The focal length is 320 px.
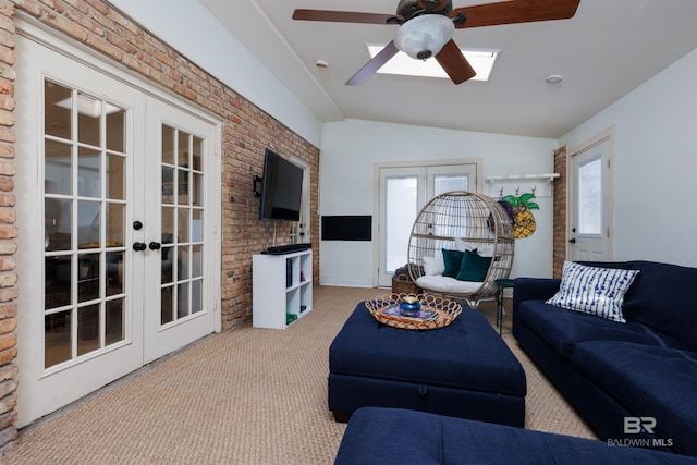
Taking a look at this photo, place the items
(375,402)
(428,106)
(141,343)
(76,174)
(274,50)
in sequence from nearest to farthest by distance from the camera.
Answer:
(375,402)
(76,174)
(141,343)
(274,50)
(428,106)

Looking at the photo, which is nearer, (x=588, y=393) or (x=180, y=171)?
(x=588, y=393)

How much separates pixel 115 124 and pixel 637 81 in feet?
13.8

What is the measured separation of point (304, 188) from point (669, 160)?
4204 millimetres

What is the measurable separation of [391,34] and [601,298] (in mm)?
2638

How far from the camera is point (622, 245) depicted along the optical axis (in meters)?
3.12

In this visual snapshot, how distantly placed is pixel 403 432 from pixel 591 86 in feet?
11.8

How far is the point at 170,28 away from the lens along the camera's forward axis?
7.68 ft

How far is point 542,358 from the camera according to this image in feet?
7.19

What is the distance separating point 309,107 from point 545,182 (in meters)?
3.69

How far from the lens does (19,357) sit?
5.20 ft

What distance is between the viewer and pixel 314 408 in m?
1.78

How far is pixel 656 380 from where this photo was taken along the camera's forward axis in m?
1.26

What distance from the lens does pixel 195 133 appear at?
9.05ft

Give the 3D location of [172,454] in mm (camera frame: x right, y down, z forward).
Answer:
(-785, 991, 1416)

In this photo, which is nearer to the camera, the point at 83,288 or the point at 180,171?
the point at 83,288

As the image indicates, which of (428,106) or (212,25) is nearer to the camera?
(212,25)

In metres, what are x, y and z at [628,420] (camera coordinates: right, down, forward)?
(1.15, 0.77, 1.30)

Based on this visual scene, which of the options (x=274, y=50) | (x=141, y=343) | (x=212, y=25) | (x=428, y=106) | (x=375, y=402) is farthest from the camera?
(x=428, y=106)

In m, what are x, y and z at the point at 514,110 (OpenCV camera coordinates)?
(2.03, -1.49, 3.88)

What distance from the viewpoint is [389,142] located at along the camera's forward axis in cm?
530

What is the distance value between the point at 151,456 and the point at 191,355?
3.85 ft

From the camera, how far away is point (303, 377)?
2.16 metres
